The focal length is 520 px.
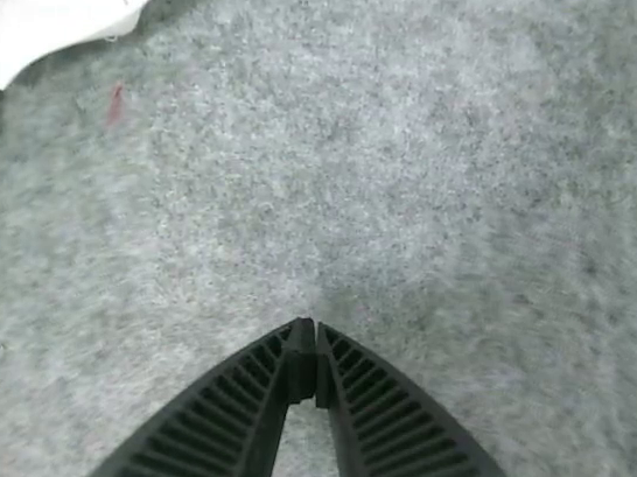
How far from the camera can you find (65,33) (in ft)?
0.490

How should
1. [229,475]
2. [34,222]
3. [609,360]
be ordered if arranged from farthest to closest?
[34,222], [609,360], [229,475]

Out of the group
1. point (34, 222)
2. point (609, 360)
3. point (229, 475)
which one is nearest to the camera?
point (229, 475)

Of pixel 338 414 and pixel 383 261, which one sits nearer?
pixel 338 414

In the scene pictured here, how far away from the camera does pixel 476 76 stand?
144 millimetres

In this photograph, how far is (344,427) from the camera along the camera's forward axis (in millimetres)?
93

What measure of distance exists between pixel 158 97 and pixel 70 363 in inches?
3.02

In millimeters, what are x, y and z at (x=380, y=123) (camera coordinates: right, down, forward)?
(17, -32, 145)

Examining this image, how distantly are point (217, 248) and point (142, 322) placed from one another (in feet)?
0.092

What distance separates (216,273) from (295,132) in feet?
0.146

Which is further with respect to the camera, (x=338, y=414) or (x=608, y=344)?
(x=608, y=344)

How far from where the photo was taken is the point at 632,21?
14.2 centimetres

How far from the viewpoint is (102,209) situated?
150mm

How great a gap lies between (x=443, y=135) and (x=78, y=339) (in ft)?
0.372

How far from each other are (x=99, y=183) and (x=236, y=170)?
0.038m

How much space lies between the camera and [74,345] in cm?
14.6

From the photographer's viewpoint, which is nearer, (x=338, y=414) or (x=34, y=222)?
(x=338, y=414)

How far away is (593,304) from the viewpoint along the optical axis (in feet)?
0.435

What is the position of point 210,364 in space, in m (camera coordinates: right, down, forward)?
(-0.028, 0.033, 0.141)

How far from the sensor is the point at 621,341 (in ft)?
0.429

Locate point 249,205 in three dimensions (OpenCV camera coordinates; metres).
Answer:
(-0.019, -0.009, 0.145)

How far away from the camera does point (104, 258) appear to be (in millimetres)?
148

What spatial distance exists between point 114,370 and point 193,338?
0.074ft
